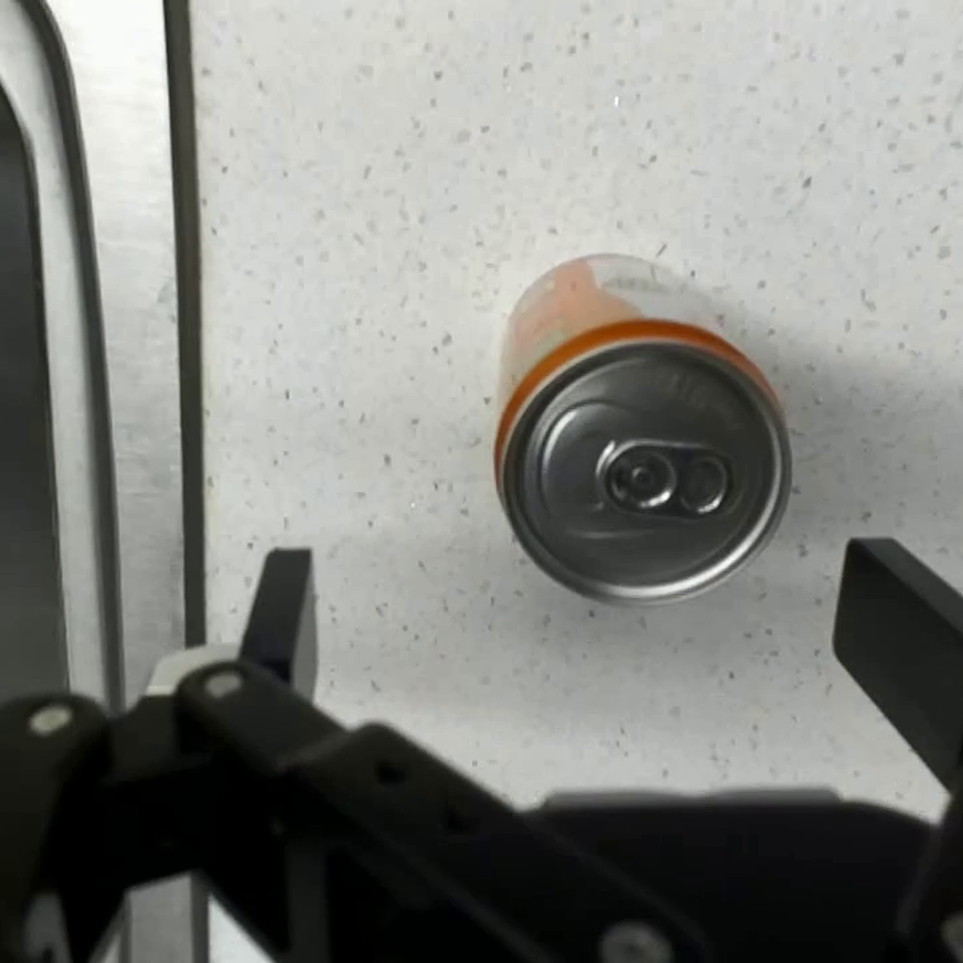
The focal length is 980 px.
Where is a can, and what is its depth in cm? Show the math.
Position in the image: (642, 456)
Opposite edges: (498, 425), (787, 433)
Apparent span = √((787 - 498)² + (433 - 425)²) = 289 px
Physical span ≈ 5.4 cm
Depth = focal length × physical span / apparent span = 980 × 5.4 / 289 = 18.3 cm
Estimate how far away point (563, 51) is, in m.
0.259
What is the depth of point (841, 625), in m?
0.162
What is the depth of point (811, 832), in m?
0.093
